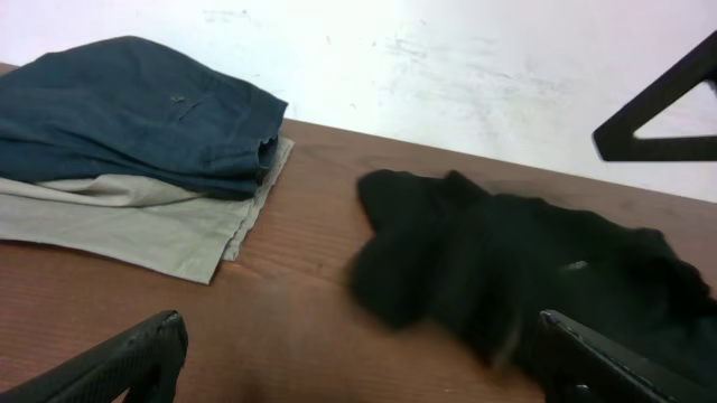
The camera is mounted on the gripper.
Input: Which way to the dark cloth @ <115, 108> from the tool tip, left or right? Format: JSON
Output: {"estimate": "left"}
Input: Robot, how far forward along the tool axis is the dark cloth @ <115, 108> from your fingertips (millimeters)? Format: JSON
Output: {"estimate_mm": 263}
